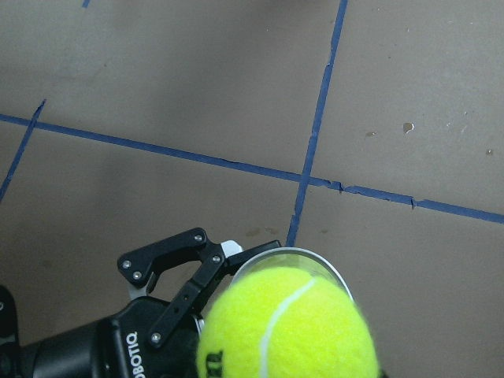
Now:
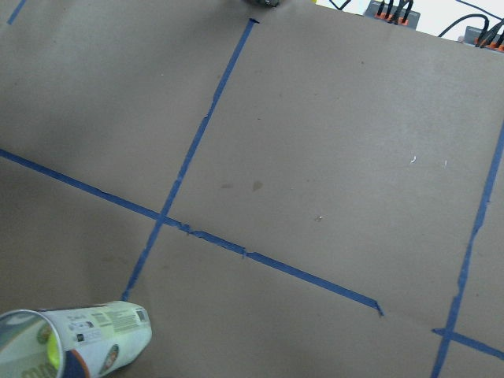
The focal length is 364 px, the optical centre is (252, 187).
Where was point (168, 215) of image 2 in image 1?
[311, 175]
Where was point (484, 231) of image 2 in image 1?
out of view
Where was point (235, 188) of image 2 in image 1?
[382, 134]
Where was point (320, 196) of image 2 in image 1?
[485, 127]
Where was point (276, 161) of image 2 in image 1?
[423, 97]
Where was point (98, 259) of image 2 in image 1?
[242, 235]
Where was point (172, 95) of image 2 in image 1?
[285, 49]
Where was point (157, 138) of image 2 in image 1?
[279, 95]
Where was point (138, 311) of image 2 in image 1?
hidden
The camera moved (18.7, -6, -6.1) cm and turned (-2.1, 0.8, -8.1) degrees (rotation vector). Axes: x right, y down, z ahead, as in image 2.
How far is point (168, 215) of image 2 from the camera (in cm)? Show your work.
Match in image 1: (311, 175)
Lens distortion: small
Without the rotation = (311, 175) rotated by (2.1, -0.8, 8.1) degrees = (308, 170)
Shift in x = 308 - 168 = 140 px
Pixels from centre = 308 - 252 = 56 px
Depth = (focal length * move right - pixels from centre * move ahead) / shift = (364 * 18.7 - 56 * (-6.1)) / 140 = (6806.8 - (-341.6)) / 140 = 7148.4 / 140 = 51.1 cm
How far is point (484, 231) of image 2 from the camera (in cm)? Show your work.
Match in image 1: out of view, so can't triangulate
Depth ≈ 46.6 cm
